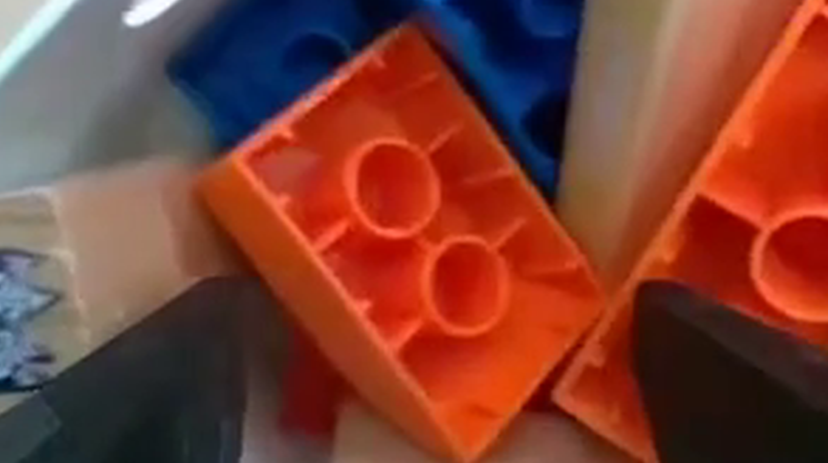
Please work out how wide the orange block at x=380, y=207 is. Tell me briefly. The real-world width of the orange block at x=380, y=207 is close to 3.3 cm.
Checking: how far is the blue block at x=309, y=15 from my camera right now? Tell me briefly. In this image, the depth of the blue block at x=309, y=15 is roughly 12.9 cm.
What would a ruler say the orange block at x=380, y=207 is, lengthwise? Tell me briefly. In real life, the orange block at x=380, y=207 is about 4.7 cm long.
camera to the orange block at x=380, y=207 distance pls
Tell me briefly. Looking through the camera, the orange block at x=380, y=207 is about 11.7 cm away.
